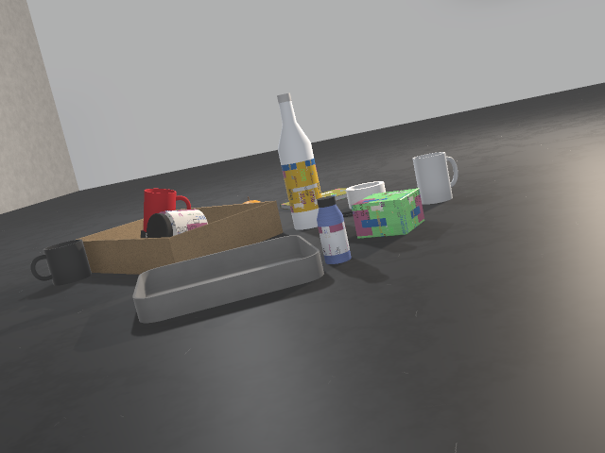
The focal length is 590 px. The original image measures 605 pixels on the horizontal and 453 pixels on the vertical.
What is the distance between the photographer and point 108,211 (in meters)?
2.845

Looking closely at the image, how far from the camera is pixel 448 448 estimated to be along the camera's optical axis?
16.00 inches

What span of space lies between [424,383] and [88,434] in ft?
1.014

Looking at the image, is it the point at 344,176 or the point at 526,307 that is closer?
the point at 526,307

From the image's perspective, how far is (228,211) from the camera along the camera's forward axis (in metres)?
1.435

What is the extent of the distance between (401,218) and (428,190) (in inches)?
10.59

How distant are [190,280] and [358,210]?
333 millimetres

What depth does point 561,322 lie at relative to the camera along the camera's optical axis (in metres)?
0.568

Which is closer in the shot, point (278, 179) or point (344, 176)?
point (344, 176)

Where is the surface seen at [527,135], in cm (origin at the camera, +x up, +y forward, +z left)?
(35.5, 229.5, -87.7)

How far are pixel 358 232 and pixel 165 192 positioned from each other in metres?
0.497

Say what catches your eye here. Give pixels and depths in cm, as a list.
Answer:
- box (388, 213): 107.3 cm
- mug (434, 176): 129.3 cm
- tray (224, 269): 107.3 cm

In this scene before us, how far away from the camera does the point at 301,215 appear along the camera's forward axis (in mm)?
1319

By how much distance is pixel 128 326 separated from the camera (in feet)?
2.829

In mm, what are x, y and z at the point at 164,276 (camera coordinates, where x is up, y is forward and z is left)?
(-89, 1052, 245)

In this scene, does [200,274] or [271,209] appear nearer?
[200,274]

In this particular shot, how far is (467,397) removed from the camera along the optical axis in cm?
46.7

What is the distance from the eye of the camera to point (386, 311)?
696 mm
